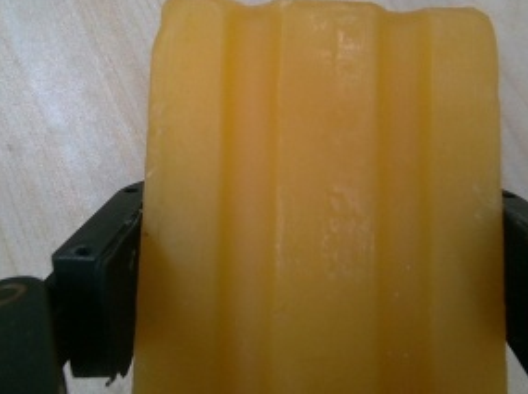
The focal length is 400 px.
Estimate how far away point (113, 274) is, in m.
0.066
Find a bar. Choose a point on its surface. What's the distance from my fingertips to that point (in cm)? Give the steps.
Where the fingertips would meet: pixel (303, 195), depth ≈ 11.2 cm
Bar: pixel (325, 180), depth ≈ 7.4 cm
Ahead = object depth − fingertip depth = 7.4 − 11.2 = -3.8 cm
Right of the fingertips ≈ 0.1 cm
Down from the fingertips ≈ -0.5 cm
Distance = √(ahead² + right² + down²) = √((-3.8)² + 0.1² + (-0.5)²) = 3.8 cm
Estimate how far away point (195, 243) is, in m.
0.073
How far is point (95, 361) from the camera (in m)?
0.068
